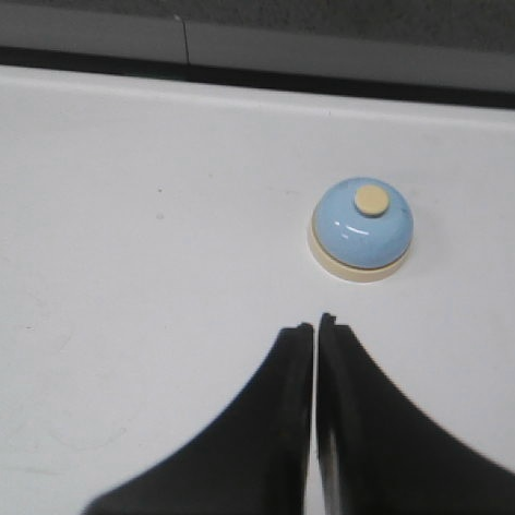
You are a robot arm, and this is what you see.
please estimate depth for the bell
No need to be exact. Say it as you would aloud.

thirty centimetres

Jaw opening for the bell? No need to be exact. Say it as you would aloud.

six centimetres

